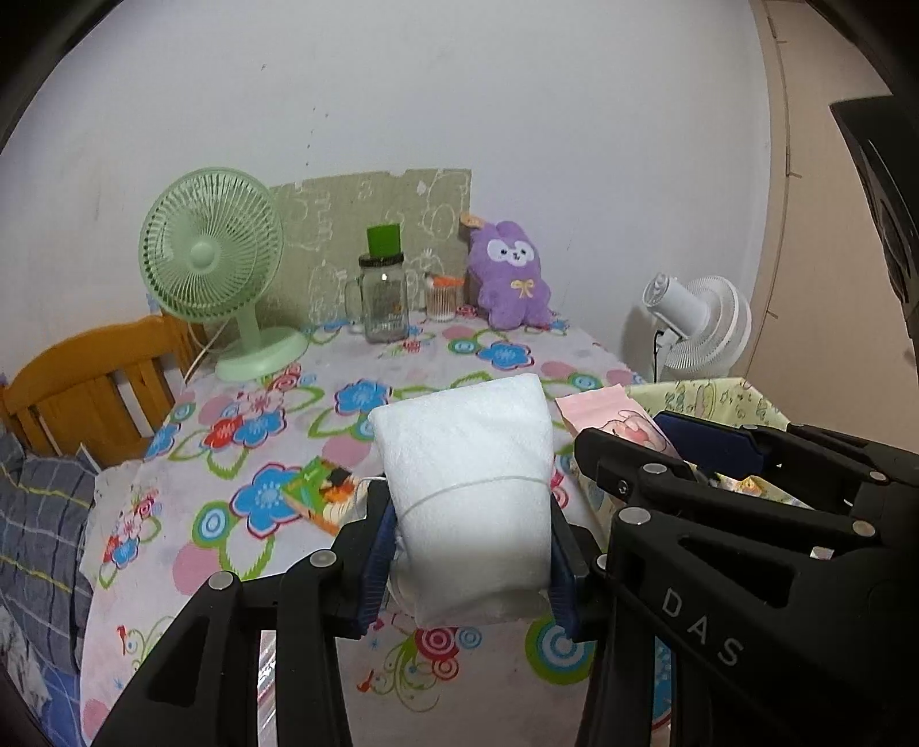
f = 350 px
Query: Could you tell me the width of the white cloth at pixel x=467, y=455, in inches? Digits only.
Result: 1.7
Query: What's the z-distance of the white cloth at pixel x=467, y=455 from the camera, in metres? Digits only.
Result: 0.102
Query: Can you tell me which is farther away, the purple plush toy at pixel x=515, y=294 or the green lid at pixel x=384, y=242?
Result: purple plush toy
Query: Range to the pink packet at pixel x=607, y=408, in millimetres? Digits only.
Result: 150
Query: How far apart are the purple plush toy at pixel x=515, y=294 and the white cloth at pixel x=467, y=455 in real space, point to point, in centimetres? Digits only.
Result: 53.2
